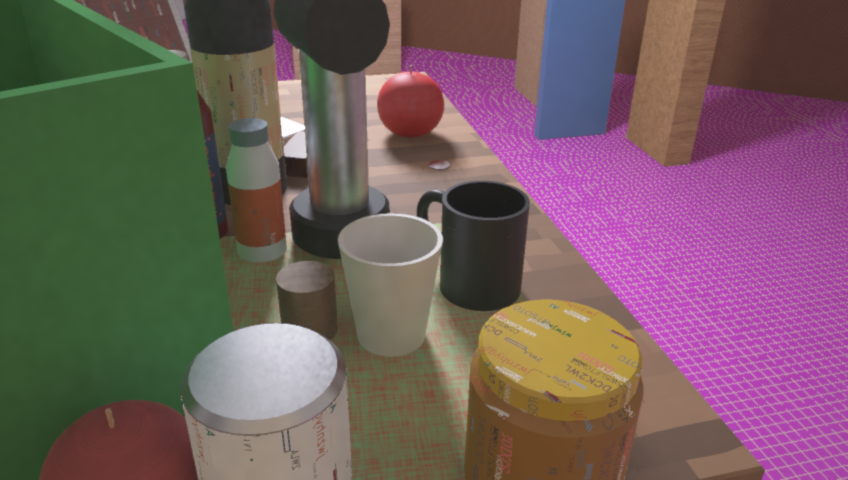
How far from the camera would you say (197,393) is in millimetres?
307

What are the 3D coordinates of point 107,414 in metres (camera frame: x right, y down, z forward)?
(-0.149, 0.082, 0.335)

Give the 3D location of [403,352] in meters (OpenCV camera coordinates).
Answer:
(-0.014, 0.079, 0.501)

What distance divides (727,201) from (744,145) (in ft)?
1.687

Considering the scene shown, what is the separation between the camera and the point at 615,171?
240.1cm

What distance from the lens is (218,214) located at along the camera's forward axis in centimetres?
62.8

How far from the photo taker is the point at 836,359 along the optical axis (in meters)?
1.560

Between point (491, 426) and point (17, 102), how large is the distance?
263 millimetres

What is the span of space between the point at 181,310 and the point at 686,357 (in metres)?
1.373

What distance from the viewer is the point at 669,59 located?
2328 millimetres

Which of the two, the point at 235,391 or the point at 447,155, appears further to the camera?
the point at 447,155

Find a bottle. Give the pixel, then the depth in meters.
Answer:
(255,192), 0.573 meters

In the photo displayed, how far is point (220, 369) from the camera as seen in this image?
32.1cm

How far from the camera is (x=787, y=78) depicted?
310.0 cm

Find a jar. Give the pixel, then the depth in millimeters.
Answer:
(552, 395), 327 millimeters

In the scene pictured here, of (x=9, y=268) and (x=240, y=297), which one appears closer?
(x=9, y=268)

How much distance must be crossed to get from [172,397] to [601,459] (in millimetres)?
252

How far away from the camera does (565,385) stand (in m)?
0.333

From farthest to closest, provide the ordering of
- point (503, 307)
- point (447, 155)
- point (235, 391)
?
1. point (447, 155)
2. point (503, 307)
3. point (235, 391)
